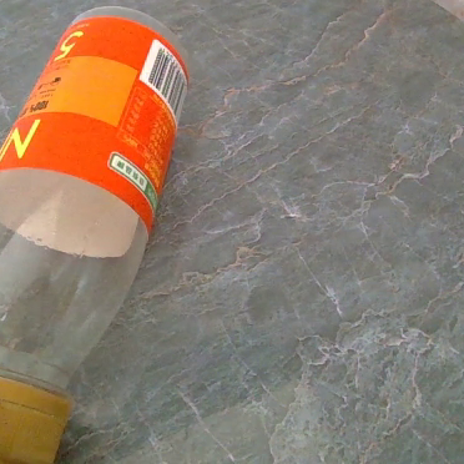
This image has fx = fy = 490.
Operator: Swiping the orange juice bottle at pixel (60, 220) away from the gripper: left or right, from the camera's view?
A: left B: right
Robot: A
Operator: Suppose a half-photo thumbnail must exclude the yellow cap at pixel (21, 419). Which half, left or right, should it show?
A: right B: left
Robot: A
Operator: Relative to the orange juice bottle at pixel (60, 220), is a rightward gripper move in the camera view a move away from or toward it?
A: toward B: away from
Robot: B
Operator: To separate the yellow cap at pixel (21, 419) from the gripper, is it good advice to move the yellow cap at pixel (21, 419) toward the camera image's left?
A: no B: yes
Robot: B
